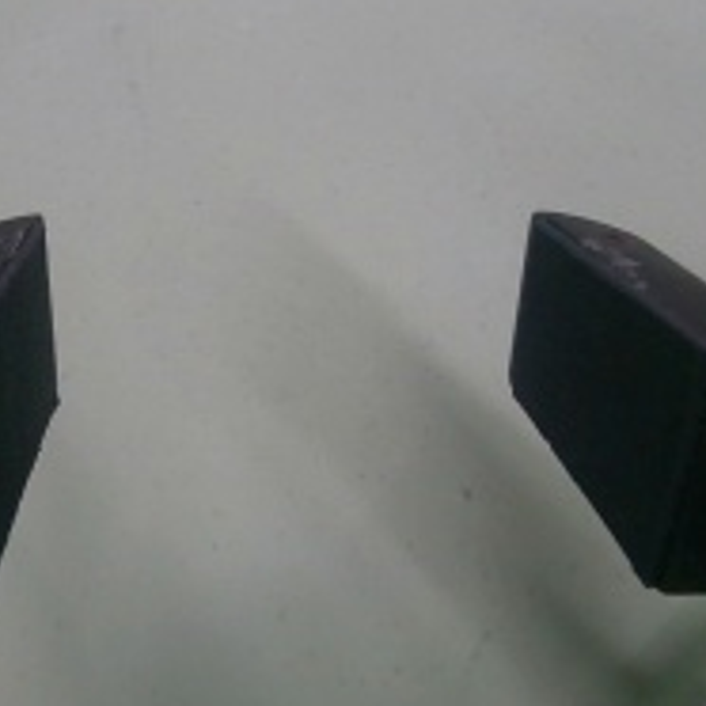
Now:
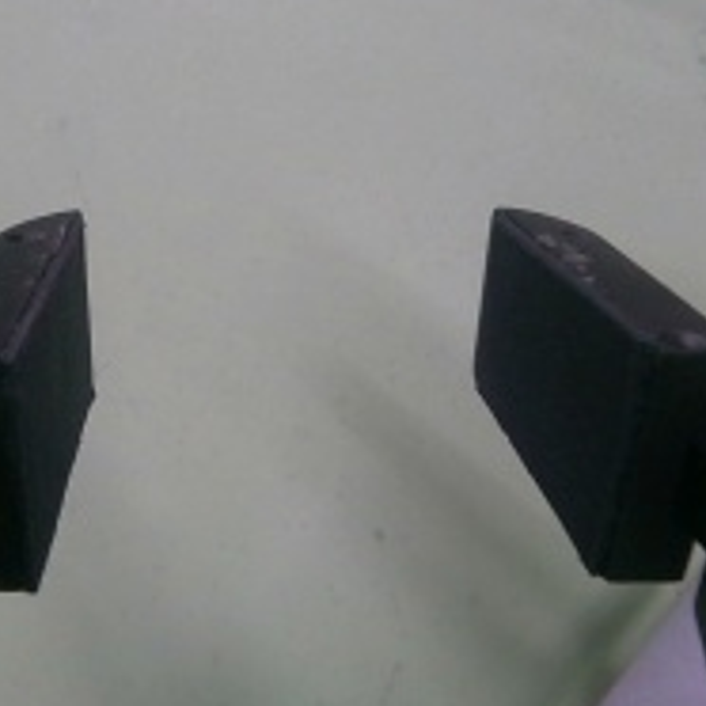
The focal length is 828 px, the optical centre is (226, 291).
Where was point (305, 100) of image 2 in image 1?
[385, 17]
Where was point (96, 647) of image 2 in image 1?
[141, 599]
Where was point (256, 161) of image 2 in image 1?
[328, 82]
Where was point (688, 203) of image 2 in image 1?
out of view
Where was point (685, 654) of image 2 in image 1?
out of view
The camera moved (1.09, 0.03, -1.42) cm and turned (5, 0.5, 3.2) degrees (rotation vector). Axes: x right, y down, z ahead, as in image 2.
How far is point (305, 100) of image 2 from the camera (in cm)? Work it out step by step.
In image 1: (385, 17)
Lens distortion: small
With the camera's turn undone = (385, 17) rotated by (-5, -0.5, -3.2) degrees = (361, 87)
Parallax in x = 361 - 305 = 56 px
Pixels from centre = 361 - 226 = 135 px
Depth = (focal length · move right - pixels from centre · move ahead) / parallax = (828 · 1.09 - 135 · (-1.42)) / 56 = (902.52 - (-191.7)) / 56 = 1094.22 / 56 = 19.5 cm
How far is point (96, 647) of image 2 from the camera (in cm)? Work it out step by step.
In image 1: (141, 599)
Lens distortion: small
With the camera's turn undone = (141, 599) rotated by (-5, -0.5, -3.2) degrees = (150, 689)
Parallax in x = 150 - 96 = 54 px
Pixels from centre = 150 - 226 = -76 px
Depth = (focal length · move right - pixels from centre · move ahead) / parallax = (828 · 1.09 - (-76) · (-1.42)) / 54 = (902.52 - 107.92) / 54 = 794.6 / 54 = 14.7 cm
